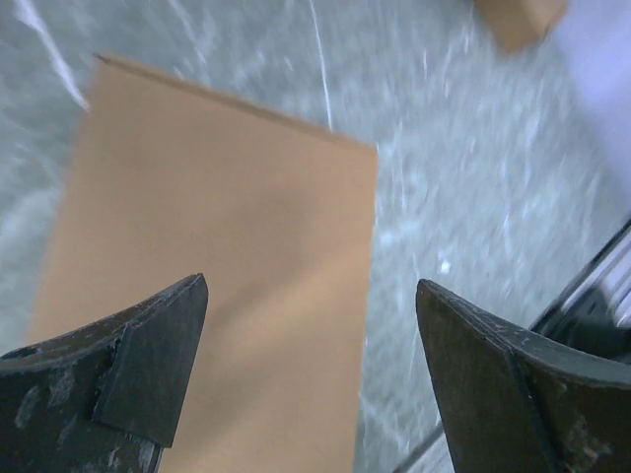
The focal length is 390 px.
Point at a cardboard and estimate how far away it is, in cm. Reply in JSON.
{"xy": [191, 179], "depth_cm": 21.1}
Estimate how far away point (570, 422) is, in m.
0.061
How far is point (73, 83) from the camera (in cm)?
24.5
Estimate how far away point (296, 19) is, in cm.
33.2
